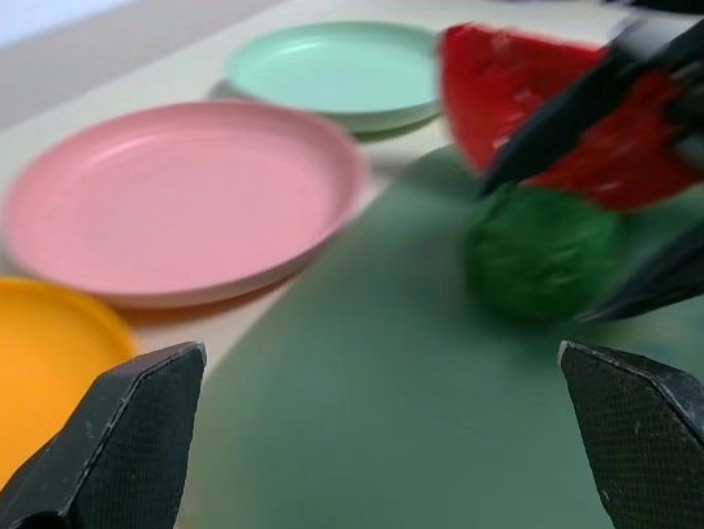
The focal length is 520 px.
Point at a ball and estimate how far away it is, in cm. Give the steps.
Pixel: (541, 252)
Opposite edges: (471, 224), (607, 286)
Size in pixels = sqrt((607 - 471)^2 + (286 - 224)^2) = 149 px
Real size: about 5.9 cm
Distance from the camera = focal length * real size / size in pixels = 520 * 5.9 / 149 = 20.6 cm
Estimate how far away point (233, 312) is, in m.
0.236
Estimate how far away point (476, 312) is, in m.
0.227
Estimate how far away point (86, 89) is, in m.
0.434
